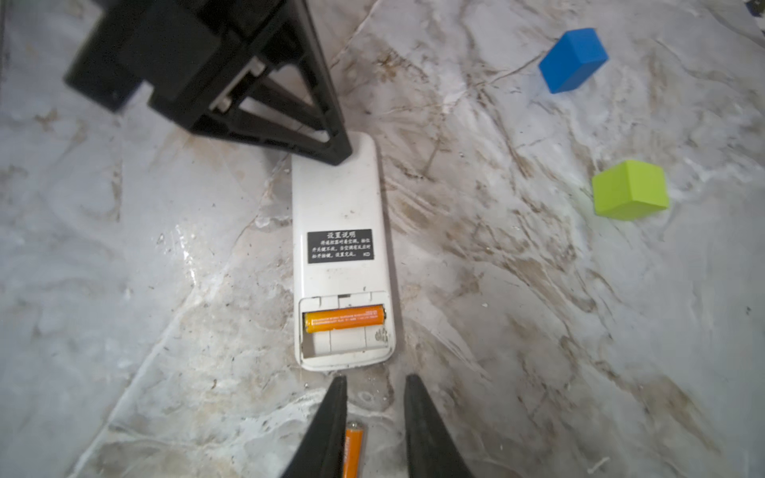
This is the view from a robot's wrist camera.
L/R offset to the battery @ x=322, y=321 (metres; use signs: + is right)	-0.03
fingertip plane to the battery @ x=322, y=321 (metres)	0.05
